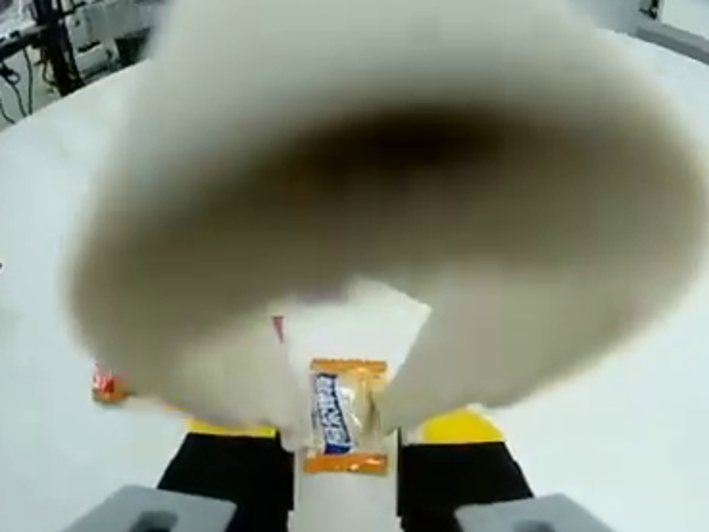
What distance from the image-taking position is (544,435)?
12.9 cm

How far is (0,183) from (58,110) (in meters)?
0.20

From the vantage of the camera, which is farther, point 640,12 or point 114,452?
point 640,12

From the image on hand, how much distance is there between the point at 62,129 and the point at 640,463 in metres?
0.56

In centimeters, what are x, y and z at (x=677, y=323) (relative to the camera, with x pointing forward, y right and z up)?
(15.4, 16.0, -3.4)

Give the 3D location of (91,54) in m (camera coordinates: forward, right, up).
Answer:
(2.960, -2.595, 2.000)

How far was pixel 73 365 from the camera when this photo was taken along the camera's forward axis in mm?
152

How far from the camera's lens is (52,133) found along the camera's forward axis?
14.11 inches

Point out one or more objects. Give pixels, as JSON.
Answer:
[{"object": "orange snack packet", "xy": [344, 413]}]

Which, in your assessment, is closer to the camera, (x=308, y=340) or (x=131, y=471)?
(x=131, y=471)

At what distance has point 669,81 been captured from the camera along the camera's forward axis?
0.42 meters

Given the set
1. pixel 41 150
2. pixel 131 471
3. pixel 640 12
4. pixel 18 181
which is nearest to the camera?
pixel 131 471

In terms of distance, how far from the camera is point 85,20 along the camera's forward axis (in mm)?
3065

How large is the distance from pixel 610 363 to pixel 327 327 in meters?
0.12

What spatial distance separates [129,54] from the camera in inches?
79.06

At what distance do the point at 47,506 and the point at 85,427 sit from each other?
4.1 centimetres

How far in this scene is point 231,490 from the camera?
0.220ft

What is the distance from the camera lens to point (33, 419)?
12.9cm
